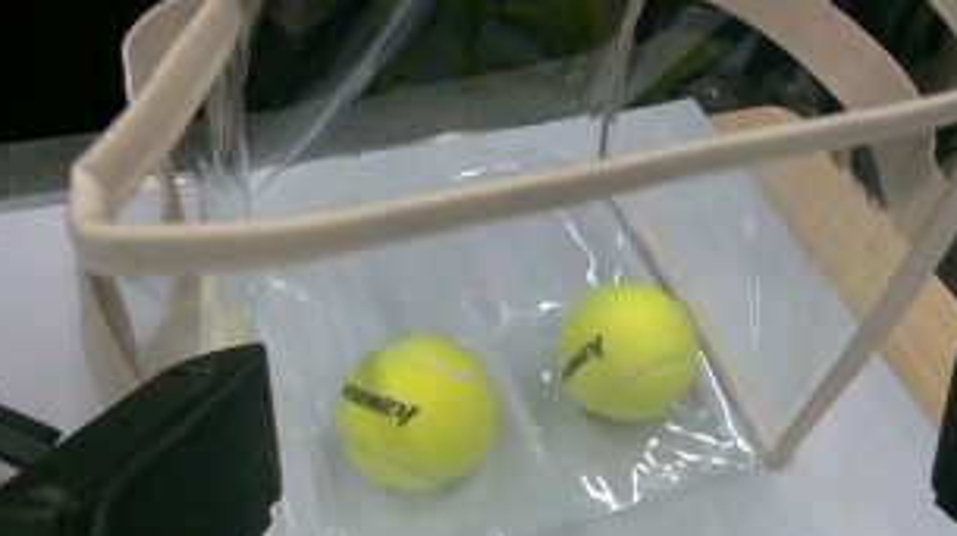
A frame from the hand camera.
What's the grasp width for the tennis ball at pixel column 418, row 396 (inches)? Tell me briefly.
About 2.5 inches.
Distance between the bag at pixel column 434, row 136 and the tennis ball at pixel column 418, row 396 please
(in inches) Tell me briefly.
I'd say 8.9 inches.
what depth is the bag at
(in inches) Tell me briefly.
17.3 inches, roughly.
